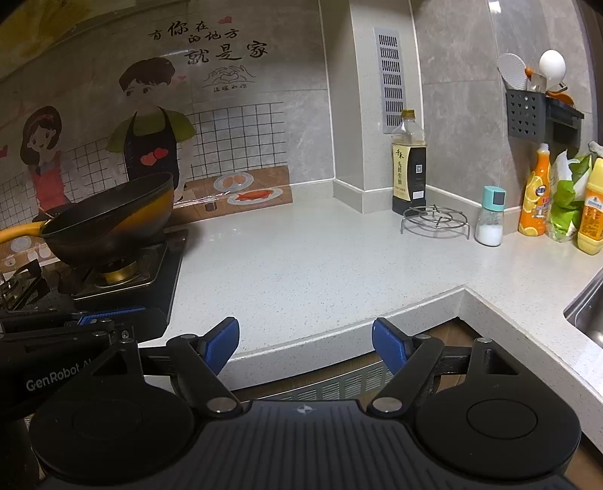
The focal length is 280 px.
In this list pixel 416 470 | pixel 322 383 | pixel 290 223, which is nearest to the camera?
pixel 416 470

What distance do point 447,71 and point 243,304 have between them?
70.0 cm

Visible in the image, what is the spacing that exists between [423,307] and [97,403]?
377 mm

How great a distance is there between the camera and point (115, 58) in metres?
0.524

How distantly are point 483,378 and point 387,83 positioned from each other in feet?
2.459

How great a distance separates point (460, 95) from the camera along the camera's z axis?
0.516m

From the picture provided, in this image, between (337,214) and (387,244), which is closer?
(387,244)

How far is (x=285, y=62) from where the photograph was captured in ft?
2.261

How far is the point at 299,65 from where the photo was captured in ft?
2.315

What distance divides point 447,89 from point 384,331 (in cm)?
69.9

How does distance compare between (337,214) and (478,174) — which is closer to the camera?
(478,174)

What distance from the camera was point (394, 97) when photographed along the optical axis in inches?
24.74

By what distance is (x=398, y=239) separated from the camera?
0.564 meters

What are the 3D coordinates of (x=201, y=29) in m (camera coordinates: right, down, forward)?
(-0.298, -0.651, 0.575)

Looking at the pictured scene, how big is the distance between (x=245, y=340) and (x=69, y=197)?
0.789 meters

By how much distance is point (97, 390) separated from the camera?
2.02 inches

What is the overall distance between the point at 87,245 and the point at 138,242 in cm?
9.9

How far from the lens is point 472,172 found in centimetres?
56.2

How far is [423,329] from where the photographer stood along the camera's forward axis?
374 millimetres

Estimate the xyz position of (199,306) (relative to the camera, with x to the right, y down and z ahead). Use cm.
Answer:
(-16.1, 7.9, 40.7)

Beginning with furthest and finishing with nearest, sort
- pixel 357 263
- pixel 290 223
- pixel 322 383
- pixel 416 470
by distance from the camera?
pixel 290 223 → pixel 357 263 → pixel 322 383 → pixel 416 470

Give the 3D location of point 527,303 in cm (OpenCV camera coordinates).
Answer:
(33.4, 7.3, 32.1)
